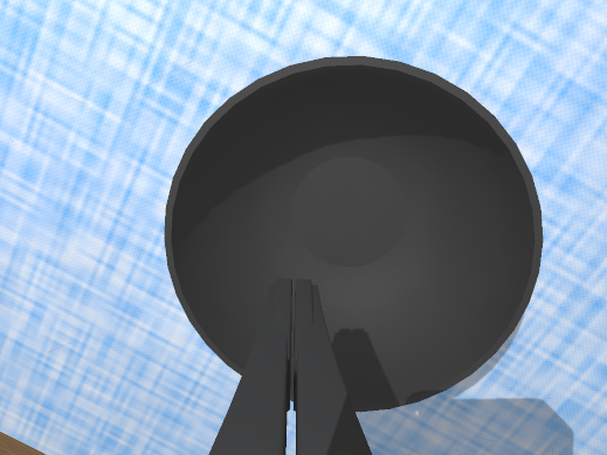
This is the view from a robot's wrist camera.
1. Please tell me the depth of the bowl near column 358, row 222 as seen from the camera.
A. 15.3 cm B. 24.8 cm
B.
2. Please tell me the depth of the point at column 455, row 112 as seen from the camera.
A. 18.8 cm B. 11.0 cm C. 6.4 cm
A.
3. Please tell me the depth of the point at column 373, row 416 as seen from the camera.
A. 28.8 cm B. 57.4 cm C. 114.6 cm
A.
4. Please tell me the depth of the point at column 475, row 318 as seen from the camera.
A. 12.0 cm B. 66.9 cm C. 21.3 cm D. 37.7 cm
C.
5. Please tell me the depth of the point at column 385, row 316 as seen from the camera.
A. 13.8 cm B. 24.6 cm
B.
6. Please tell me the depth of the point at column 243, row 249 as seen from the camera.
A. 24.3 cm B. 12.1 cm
A.
